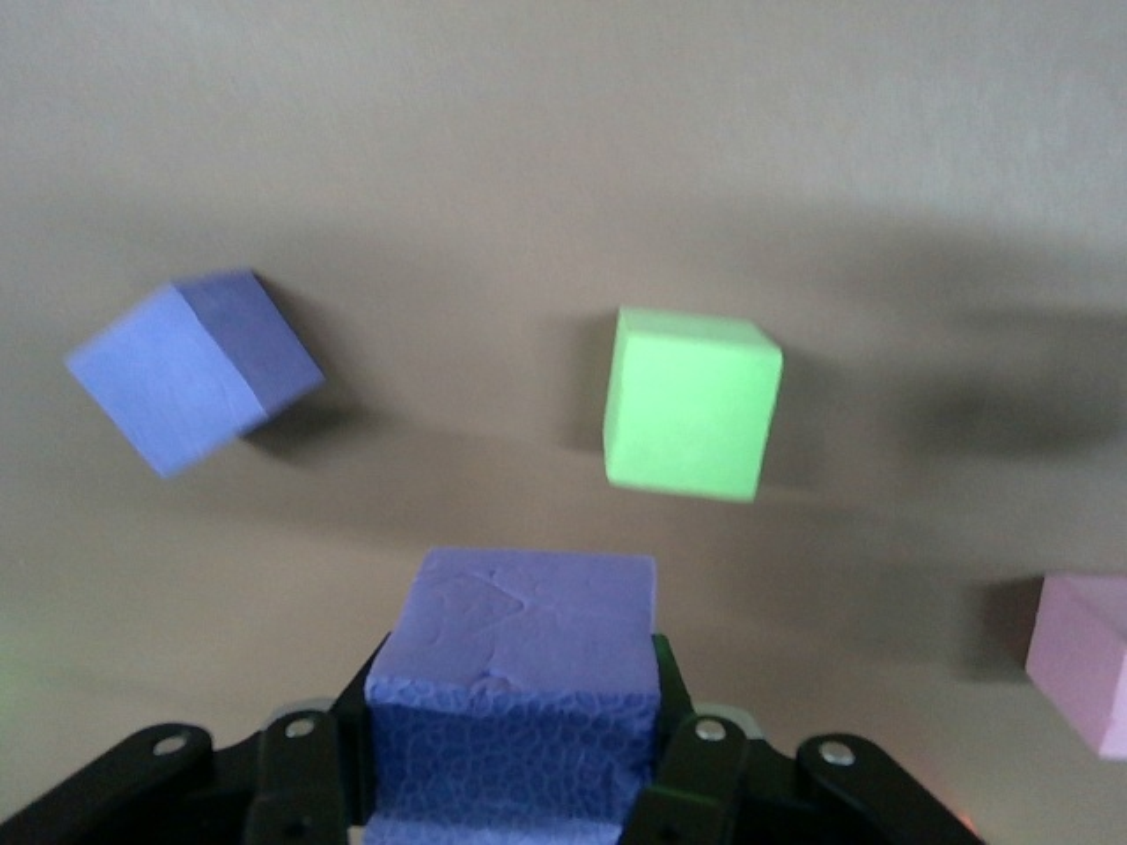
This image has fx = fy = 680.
Would you say the purple block at pixel column 205, row 360 is wider than 30 mm? (Y/N) Y
Please state how far the green block at pixel column 694, row 379 has to travel left/right, up/down and forward/back, in directions relative to the camera, to get to the purple block at pixel column 205, row 360. (Unit: millimeters) Positive means right and up and forward. [-190, 8, 9]
Which way along the image's horizontal axis does the green block at pixel column 694, row 379 need to go to meet the pink block at pixel column 1078, row 650? Reply with left or right. right
Image-space vertical direction needed to move the green block at pixel column 694, row 379 onto the pink block at pixel column 1078, row 650: up or down? down
